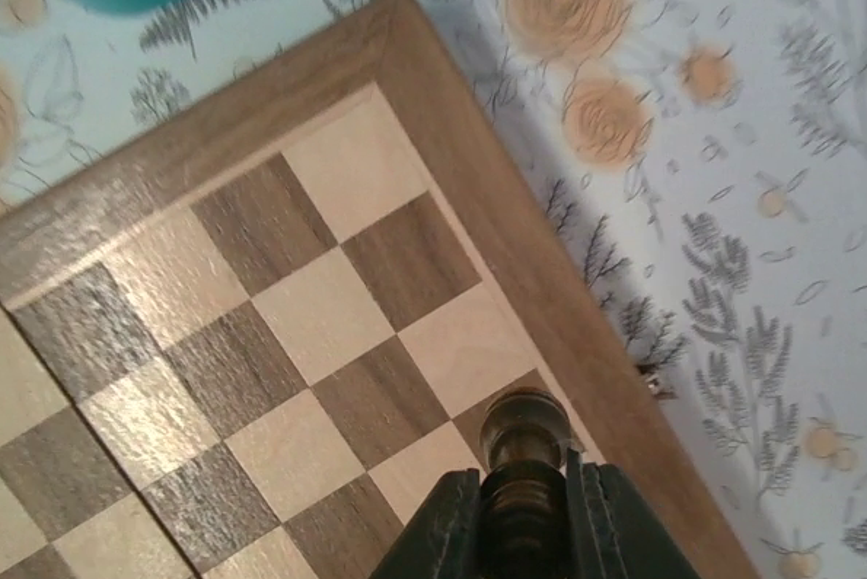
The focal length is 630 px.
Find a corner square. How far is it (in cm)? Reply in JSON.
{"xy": [88, 333], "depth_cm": 17.7}
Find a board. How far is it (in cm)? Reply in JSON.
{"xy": [271, 299], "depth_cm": 18.0}
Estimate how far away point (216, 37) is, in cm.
19.6
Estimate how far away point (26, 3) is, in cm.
19.1
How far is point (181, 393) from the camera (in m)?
0.180
